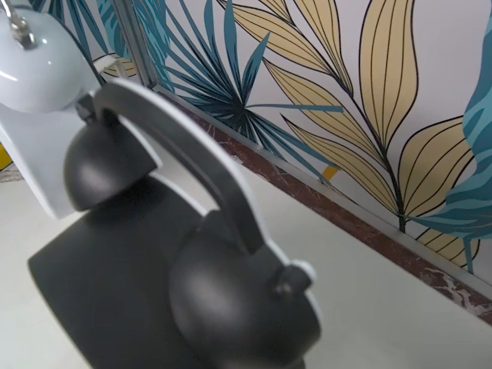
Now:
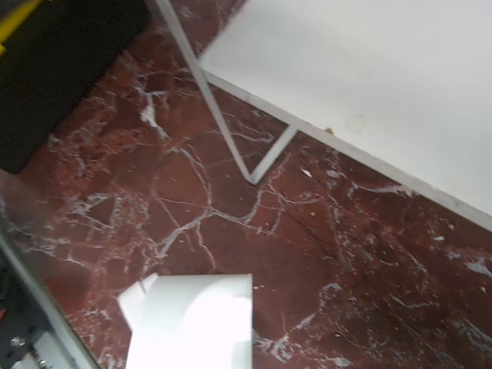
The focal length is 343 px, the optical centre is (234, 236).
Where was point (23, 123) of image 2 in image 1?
out of view
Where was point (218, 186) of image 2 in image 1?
out of view
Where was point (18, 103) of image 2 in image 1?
out of view
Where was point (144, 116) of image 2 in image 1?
hidden
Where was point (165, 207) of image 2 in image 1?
out of view
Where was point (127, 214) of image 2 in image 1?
out of view
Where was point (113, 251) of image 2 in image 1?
out of view
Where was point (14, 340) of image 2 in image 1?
out of view
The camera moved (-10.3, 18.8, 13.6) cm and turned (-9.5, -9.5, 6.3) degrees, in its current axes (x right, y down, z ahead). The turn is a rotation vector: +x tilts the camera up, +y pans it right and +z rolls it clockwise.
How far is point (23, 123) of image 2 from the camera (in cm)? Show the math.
Same point in image 1: out of view, so can't triangulate
Depth by eye ≈ 49.1 cm
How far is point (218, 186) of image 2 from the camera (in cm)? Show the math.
Same point in image 1: out of view, so can't triangulate
Depth by eye ≈ 40.9 cm
